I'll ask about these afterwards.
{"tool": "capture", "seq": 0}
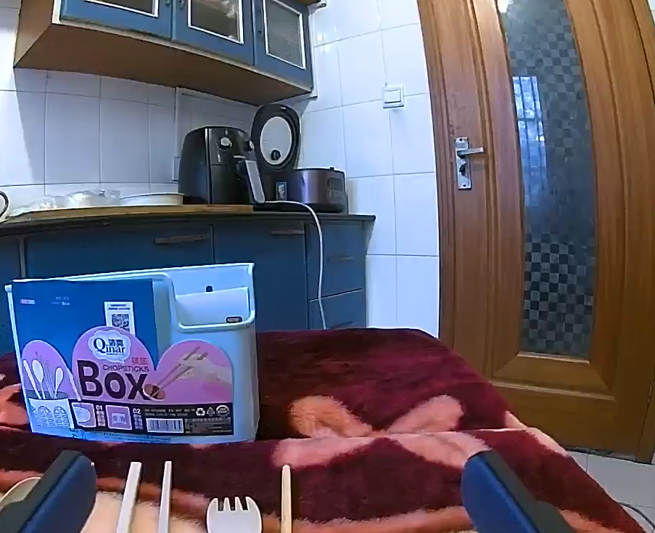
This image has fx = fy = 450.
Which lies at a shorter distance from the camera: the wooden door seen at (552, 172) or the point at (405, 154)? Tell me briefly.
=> The closer one is the wooden door seen at (552, 172).
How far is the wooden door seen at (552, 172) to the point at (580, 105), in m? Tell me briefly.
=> Approximately 0.26 m.
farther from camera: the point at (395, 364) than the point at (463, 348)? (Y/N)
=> N.
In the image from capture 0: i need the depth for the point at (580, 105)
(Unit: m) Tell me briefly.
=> Close to 1.23 m.
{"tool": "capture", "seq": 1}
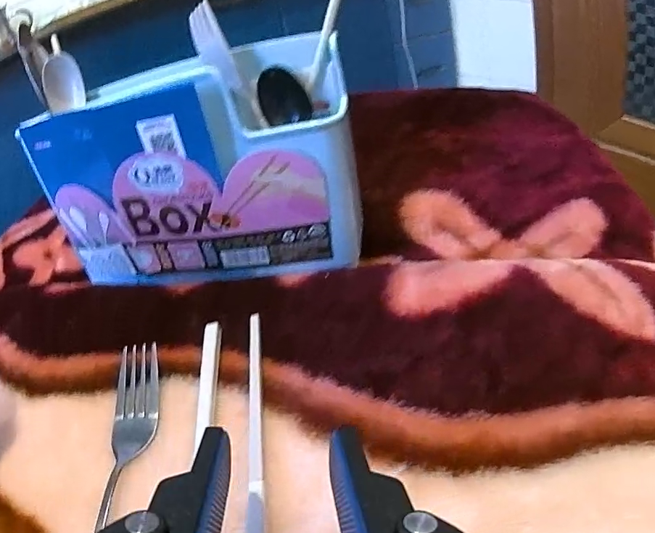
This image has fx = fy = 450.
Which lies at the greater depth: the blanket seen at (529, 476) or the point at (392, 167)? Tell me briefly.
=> That's the point at (392, 167).
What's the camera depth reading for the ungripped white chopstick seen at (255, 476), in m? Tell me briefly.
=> It's 0.14 m away.
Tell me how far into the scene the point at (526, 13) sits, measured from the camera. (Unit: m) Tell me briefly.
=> Roughly 1.14 m from the viewpoint.
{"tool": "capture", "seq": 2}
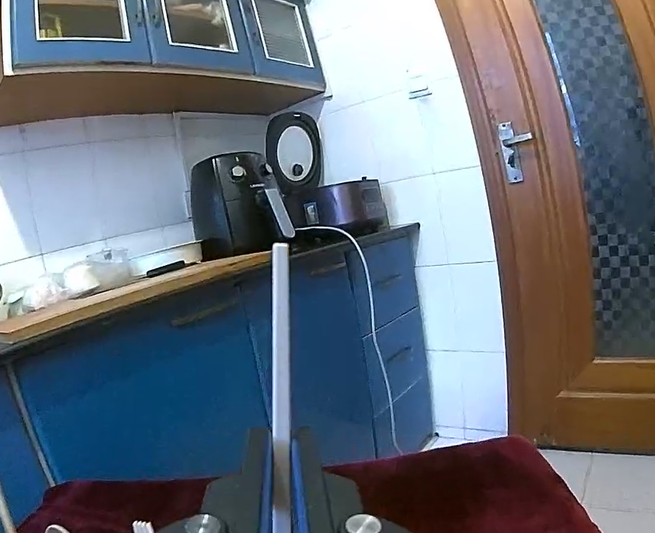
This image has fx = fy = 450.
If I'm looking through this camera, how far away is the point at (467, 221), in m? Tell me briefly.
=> 1.37 m.
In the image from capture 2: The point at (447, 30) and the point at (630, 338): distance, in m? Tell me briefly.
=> Close to 1.08 m.
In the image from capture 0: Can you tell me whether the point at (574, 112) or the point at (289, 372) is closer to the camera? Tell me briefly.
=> I'd say the point at (289, 372).
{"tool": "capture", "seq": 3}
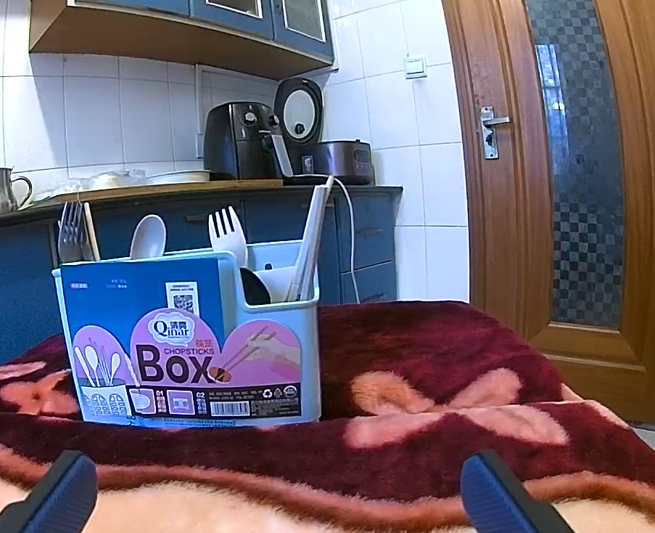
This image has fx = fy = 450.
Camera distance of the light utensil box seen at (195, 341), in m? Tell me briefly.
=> That's 0.27 m.
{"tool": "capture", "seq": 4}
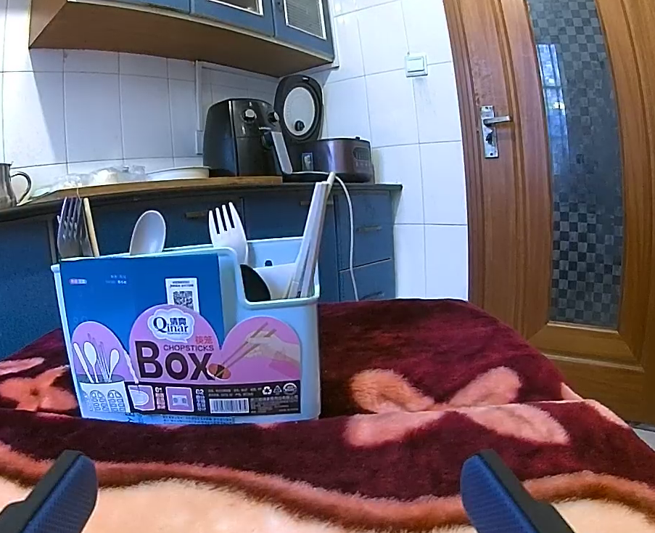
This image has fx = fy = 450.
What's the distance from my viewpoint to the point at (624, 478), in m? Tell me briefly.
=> Approximately 0.18 m.
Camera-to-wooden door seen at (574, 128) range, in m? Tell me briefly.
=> 1.25 m or so.
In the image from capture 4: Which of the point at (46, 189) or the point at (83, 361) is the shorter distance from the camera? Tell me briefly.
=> The point at (83, 361) is the nearer one.
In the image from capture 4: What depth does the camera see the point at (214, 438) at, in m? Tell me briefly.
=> It's 0.26 m away.
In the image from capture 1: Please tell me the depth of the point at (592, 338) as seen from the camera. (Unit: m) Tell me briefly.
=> That's 0.17 m.
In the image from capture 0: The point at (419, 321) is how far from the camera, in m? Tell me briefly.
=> Its depth is about 1.61 m.
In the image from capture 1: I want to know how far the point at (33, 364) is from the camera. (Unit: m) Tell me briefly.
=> Its depth is about 0.21 m.
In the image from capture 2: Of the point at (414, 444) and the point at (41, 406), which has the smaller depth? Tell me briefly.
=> The point at (41, 406) is closer.
